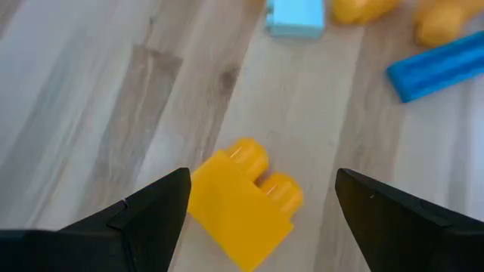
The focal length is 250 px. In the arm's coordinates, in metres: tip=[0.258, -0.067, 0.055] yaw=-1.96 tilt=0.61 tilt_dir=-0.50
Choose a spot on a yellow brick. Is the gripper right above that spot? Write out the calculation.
Yellow brick: pixel (243, 200)
Where the gripper would land: (256, 186)
Error right in the picture ≈ -0.008 m
Error up in the picture ≈ -0.007 m
Picture right, in the arm's axes = (cos(yaw), sin(yaw)) = (cos(-1.96), sin(-1.96)) = (-0.379, -0.925)
Picture up, in the arm's axes = (-sin(yaw), cos(yaw)) = (0.925, -0.379)
Move = error right · picture right + error up · picture up = -0.008 · (-0.379, -0.925) + (-0.007) · (0.925, -0.379) = (-0.003, 0.010) m
Goal = tip + move = (0.258, -0.067) + (-0.003, 0.010) = (0.255, -0.057) m
Distance to move = √((-0.003)² + 0.010²) = 0.010 m
Lined up (within 0.02 m)? 0.010 < 0.02, so yes
